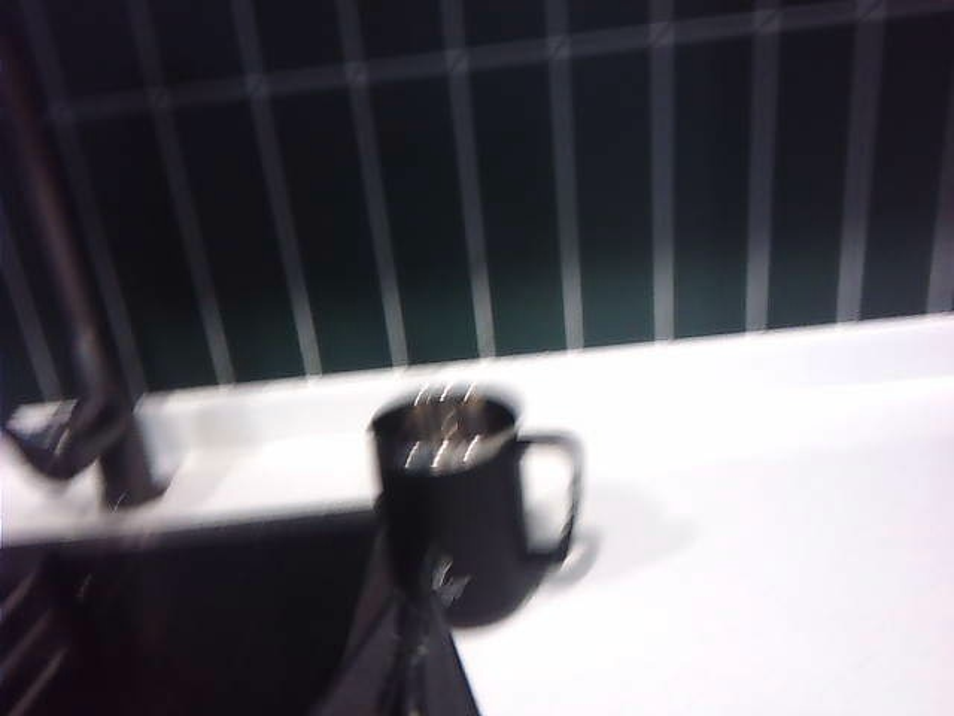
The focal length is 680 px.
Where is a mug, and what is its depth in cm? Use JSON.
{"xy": [449, 446], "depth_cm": 39.7}
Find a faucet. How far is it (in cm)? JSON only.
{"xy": [84, 433], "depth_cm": 48.2}
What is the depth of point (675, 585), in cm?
38.9
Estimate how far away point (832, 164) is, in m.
0.539
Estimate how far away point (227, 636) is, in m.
0.413
